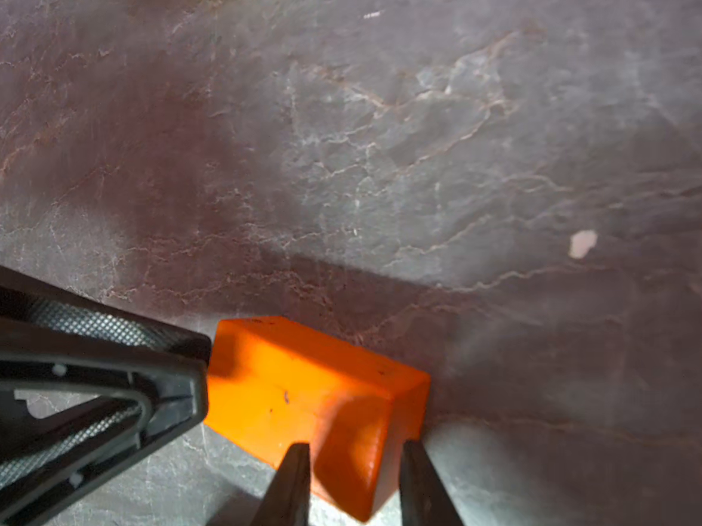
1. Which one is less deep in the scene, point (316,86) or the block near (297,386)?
The block near (297,386)
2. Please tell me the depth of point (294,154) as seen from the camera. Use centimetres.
15.0 cm
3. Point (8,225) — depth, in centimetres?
26.4 cm
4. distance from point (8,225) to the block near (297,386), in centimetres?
26.9 cm
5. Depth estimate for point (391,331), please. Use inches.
5.0 in
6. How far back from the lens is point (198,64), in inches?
7.1 in
